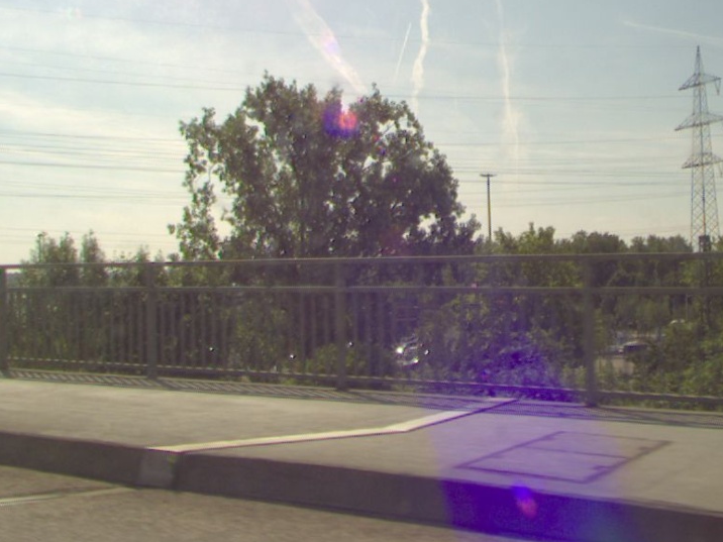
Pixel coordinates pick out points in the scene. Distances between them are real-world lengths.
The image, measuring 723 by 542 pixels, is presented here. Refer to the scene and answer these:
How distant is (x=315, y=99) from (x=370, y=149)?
8.36 meters

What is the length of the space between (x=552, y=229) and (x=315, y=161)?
15223mm

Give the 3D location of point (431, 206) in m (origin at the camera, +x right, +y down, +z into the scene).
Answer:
(3.93, -3.49, 55.18)

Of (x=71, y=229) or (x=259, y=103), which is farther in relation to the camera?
(x=259, y=103)

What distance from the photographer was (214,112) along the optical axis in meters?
57.4

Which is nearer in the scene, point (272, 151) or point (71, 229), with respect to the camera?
point (71, 229)

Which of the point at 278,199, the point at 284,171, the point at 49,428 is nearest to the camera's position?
the point at 49,428

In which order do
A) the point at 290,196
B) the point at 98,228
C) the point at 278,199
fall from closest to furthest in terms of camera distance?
1. the point at 98,228
2. the point at 290,196
3. the point at 278,199

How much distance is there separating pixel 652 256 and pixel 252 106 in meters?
46.8

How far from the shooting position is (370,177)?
51472 mm

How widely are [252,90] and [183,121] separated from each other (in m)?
6.33

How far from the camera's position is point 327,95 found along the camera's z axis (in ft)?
163

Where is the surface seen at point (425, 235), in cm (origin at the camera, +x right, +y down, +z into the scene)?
(379, -204, 5799)

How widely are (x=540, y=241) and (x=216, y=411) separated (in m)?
50.6

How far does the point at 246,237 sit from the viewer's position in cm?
5572

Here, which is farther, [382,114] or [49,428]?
[382,114]

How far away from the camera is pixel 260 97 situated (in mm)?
51788

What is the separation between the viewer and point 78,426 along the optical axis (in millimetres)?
7345

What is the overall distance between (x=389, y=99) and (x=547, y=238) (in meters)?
12.2

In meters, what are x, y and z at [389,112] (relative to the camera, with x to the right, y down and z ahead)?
(1.59, -8.63, 55.59)

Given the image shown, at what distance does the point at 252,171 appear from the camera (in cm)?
5435

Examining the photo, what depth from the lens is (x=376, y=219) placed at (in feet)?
175

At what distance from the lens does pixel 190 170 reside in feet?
183
